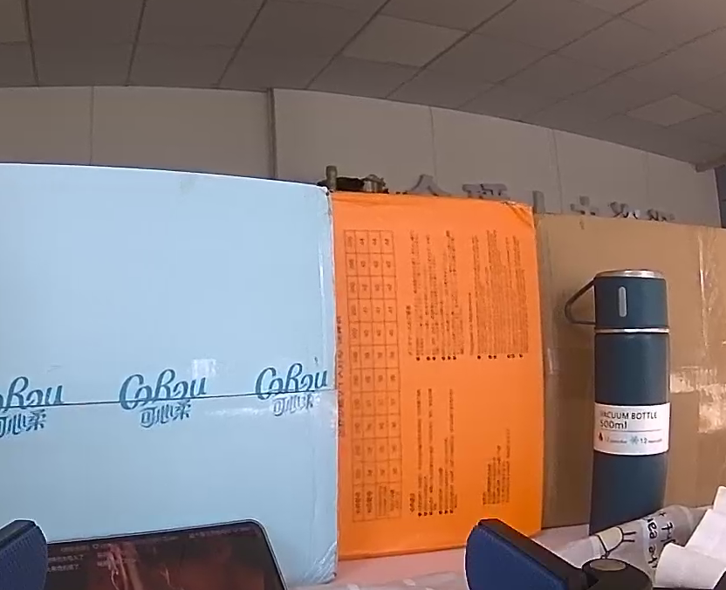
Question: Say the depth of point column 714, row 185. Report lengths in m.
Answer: 5.87 meters.

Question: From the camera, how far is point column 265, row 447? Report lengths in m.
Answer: 0.40 meters.

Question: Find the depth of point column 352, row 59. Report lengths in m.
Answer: 3.90 meters.

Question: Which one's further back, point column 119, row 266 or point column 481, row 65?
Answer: Point column 481, row 65.

